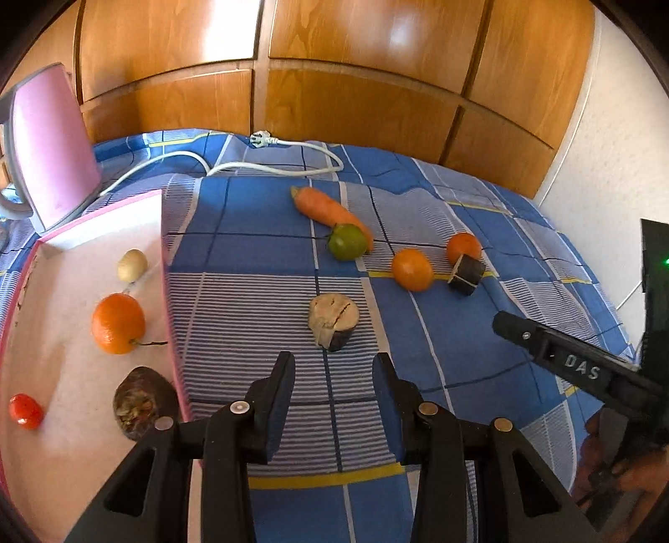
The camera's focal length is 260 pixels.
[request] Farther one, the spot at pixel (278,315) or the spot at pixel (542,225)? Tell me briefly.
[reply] The spot at pixel (542,225) is the farther one.
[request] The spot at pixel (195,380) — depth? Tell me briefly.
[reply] The camera is 5.3in from the spot at pixel (195,380).
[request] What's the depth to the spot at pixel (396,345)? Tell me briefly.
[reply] Looks like 7.0in.
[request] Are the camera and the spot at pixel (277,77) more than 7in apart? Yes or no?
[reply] Yes.
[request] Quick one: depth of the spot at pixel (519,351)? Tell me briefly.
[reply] Its depth is about 7.2in.
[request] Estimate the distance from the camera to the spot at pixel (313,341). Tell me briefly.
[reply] Somewhere near 6.7in.
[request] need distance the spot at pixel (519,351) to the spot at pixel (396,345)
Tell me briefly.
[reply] I get 4.9in.
